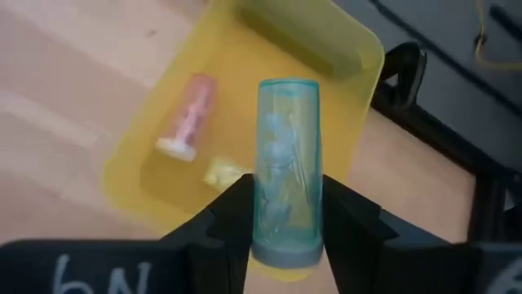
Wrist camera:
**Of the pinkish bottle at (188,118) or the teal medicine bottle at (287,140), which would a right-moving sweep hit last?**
The teal medicine bottle

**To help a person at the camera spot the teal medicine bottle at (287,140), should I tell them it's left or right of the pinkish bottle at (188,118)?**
Right

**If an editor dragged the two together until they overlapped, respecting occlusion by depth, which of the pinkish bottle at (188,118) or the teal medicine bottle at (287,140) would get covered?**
The pinkish bottle

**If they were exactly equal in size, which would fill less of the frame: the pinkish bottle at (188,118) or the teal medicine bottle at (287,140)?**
The pinkish bottle

